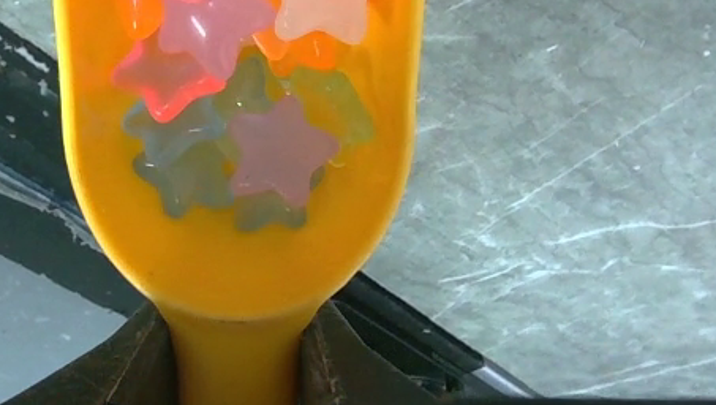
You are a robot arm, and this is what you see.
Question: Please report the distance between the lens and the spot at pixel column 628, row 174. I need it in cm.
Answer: 30.9 cm

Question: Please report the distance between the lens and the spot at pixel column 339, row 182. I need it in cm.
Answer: 12.0 cm

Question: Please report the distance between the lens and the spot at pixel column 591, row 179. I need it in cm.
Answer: 31.0 cm

